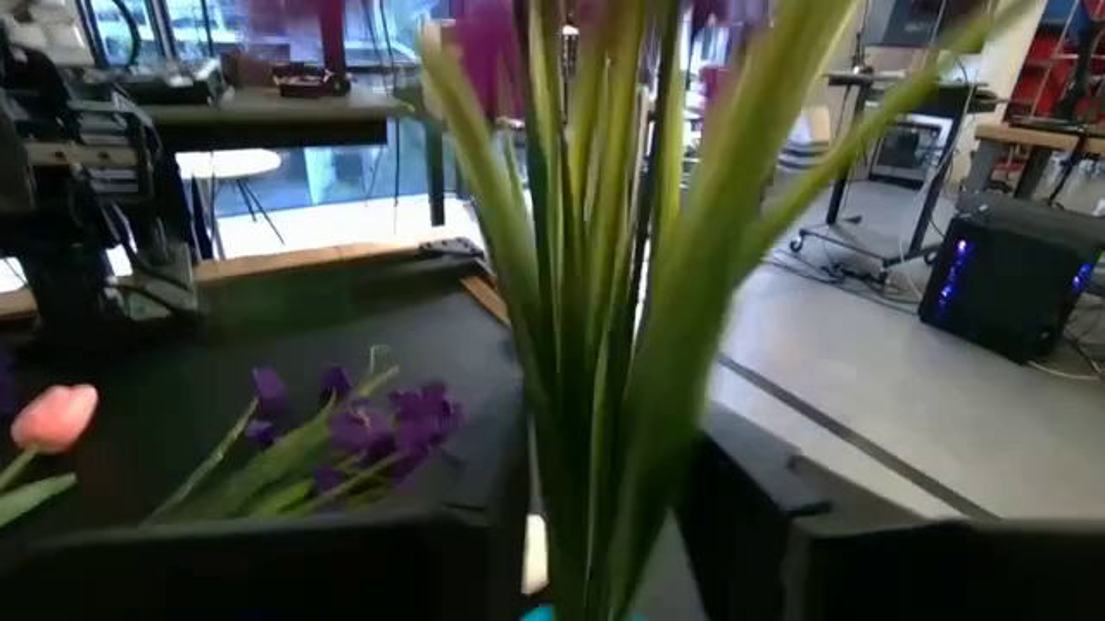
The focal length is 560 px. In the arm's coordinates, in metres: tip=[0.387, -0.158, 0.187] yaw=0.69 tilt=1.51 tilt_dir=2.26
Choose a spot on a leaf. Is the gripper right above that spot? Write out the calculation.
Leaf: at (37, 492)
Going straight down, the gripper lands: below the picture
Gap right in the picture ≈ -0.309 m
Gap up in the picture ≈ 0.159 m
Picture right, in the arm's axes = (cos(yaw), sin(yaw)) = (cos(0.69), sin(0.69)) = (0.771, 0.637)
Picture up, in the arm's axes = (-sin(yaw), cos(yaw)) = (-0.637, 0.771)
Move = gap right × picture right + gap up × picture up = -0.309 × (0.771, 0.637) + 0.159 × (-0.637, 0.771) = (-0.340, -0.074) m
New position = tip + move = (0.387, -0.158) + (-0.340, -0.074) = (0.047, -0.232) m
Length of the move = √((-0.340)² + (-0.074)²) = 0.348 m
Lined up (within 0.02 m)? 0.348 ≥ 0.02, so no
